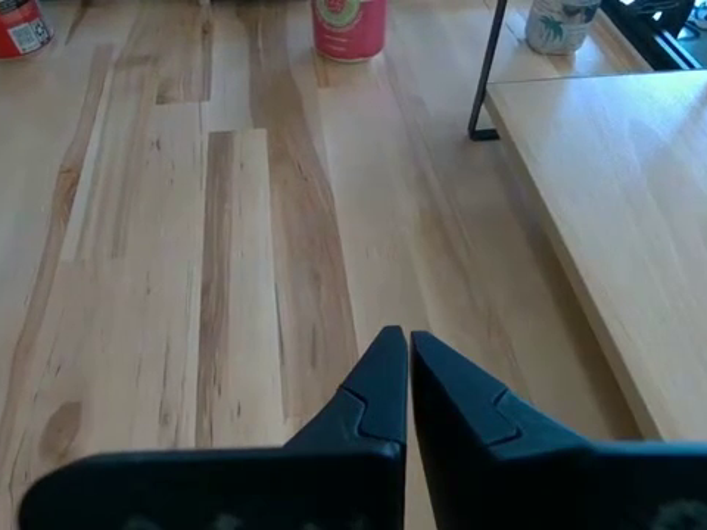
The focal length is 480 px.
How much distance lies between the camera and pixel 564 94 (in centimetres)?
34.0

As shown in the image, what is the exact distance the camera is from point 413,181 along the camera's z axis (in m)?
0.349

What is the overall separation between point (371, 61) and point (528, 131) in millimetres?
186

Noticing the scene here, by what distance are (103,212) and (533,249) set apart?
29.0 centimetres

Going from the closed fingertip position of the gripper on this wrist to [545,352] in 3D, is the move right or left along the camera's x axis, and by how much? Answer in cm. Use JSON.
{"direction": "right", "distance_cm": 9.6}

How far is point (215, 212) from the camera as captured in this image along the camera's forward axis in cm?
32.9

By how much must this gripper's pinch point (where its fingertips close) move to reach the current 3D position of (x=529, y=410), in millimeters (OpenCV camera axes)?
(10, 2, -42)

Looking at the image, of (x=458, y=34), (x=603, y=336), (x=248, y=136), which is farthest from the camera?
(x=458, y=34)

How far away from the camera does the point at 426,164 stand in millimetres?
360

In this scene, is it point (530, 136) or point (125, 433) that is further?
point (530, 136)

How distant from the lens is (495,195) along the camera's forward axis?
1.123ft

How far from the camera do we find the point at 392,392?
7.2 centimetres

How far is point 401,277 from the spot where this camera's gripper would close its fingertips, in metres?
0.192

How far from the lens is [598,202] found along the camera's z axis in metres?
0.279

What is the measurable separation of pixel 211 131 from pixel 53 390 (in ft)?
0.704

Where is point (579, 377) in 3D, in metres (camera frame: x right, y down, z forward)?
(0.127, 0.063, 0.262)

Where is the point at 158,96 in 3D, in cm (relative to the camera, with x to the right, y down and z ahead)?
(-16.2, -14.0, 40.2)

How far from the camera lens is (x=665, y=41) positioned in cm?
44.0

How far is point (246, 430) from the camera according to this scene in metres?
0.244

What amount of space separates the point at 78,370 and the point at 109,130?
0.201 m

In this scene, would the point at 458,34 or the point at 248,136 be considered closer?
the point at 248,136

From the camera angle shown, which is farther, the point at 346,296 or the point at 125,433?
the point at 346,296

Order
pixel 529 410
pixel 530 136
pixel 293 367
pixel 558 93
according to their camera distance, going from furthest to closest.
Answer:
pixel 558 93 > pixel 530 136 > pixel 293 367 > pixel 529 410

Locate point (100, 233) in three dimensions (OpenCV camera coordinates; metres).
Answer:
(-0.164, -0.021, 0.317)

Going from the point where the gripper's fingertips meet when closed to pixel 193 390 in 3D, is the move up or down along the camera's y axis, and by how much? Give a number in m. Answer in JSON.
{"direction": "down", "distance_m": 0.048}

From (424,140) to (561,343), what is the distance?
0.188m

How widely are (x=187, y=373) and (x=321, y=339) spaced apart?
75 millimetres
